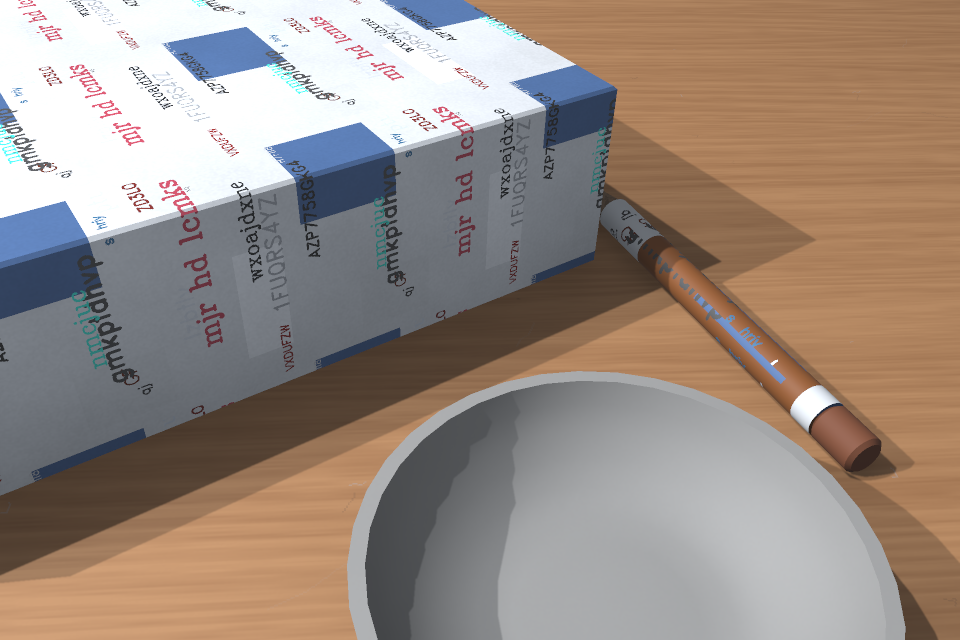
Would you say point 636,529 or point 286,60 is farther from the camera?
point 286,60

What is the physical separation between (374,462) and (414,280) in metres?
0.048

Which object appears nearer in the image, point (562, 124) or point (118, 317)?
point (118, 317)

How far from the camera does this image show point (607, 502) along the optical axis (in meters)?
0.187

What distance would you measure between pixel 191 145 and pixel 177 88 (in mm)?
30

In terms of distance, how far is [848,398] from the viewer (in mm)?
221

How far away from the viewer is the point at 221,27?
249 mm

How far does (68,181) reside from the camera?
184mm

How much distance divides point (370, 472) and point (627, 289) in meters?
0.095

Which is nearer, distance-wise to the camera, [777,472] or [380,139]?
[777,472]

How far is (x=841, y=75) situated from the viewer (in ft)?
1.216

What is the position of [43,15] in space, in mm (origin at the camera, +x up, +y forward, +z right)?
(85, 251, -122)

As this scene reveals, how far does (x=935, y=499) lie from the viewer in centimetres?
19.7

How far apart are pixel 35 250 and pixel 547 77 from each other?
0.421 ft

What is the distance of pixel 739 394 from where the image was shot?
22.1cm

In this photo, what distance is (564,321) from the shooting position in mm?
241

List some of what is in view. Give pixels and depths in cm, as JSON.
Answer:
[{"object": "pen", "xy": [744, 339], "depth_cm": 22.4}]

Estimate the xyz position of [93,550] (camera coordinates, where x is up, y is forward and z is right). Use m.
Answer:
(-0.046, 0.180, -0.077)
